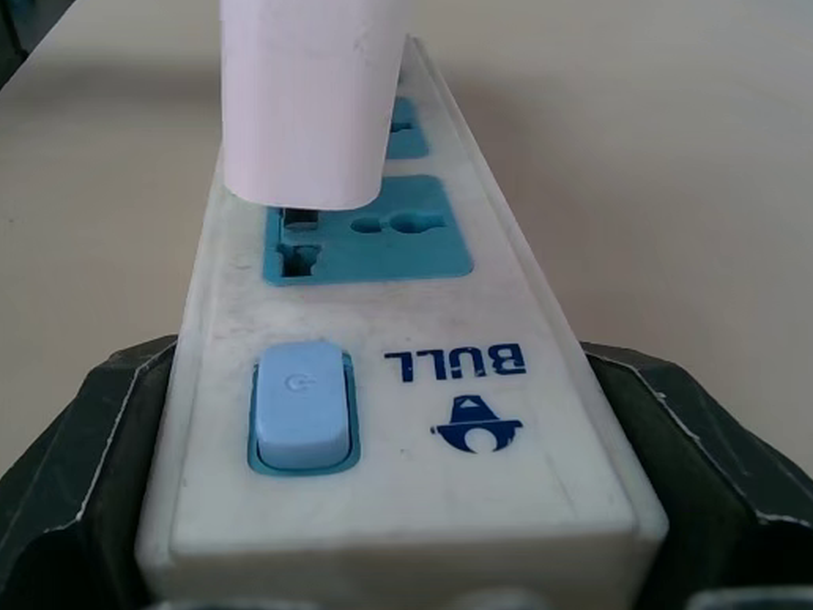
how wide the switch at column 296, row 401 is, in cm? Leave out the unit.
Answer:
1
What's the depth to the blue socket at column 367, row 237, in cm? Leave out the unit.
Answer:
10
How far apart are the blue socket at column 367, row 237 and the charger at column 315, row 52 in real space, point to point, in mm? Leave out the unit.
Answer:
34
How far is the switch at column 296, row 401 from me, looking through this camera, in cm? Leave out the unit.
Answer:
7
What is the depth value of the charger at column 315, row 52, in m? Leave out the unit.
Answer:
0.07
